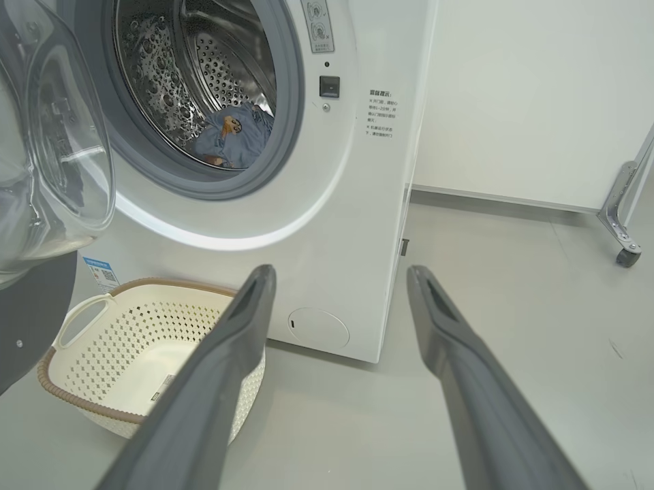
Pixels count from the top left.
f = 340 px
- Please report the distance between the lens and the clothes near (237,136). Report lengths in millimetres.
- approximately 594 mm
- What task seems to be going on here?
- The robot seems to be doing laundry, moving clothes between the washing machine and a basket.
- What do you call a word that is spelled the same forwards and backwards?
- A word that reads the same in both directions is called a palindrome.
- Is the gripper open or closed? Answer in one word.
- Open
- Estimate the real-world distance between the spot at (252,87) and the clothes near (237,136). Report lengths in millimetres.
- approximately 127 mm
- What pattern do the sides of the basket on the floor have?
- The basket's sides are covered in rows of small holes.
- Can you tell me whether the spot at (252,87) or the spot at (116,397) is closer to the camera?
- the spot at (116,397)
